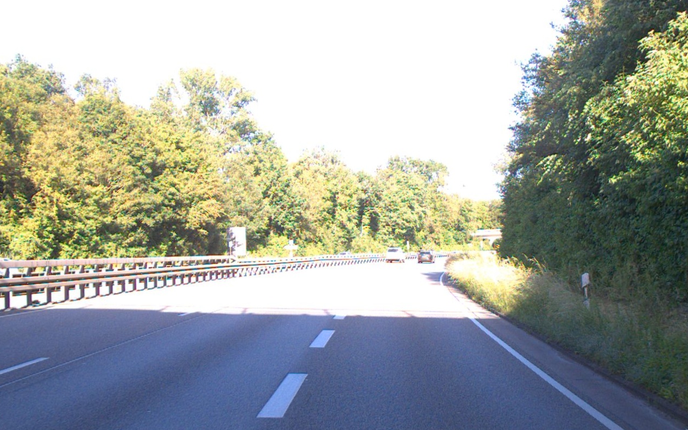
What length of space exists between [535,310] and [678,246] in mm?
3988

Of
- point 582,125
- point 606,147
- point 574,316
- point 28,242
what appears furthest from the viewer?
point 28,242

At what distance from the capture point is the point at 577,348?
13.0 metres

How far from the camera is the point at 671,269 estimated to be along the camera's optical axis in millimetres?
19528

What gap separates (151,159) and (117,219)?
6022mm

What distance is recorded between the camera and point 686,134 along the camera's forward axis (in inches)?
699

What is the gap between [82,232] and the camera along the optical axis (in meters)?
68.7

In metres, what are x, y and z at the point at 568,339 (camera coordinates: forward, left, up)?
(13.79, -3.58, -1.89)

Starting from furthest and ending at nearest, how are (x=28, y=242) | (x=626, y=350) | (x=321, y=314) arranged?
1. (x=28, y=242)
2. (x=321, y=314)
3. (x=626, y=350)

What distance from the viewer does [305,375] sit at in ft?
35.5

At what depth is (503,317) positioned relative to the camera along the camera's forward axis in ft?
68.9

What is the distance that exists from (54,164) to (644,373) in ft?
205

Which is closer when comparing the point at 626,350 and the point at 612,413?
the point at 612,413

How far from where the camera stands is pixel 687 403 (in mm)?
8295

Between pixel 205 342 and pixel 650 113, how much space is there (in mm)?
12377

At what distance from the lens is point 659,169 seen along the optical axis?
19.4 m

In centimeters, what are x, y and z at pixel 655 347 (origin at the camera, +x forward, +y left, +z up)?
(1019, -370, -150)

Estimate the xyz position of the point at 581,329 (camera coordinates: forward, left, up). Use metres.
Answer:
(13.35, -3.68, -1.70)

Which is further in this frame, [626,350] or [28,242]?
[28,242]

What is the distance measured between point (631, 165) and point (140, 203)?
63.5m

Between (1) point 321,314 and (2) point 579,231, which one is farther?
(2) point 579,231

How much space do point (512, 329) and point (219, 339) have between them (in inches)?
237

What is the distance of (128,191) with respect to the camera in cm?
7888
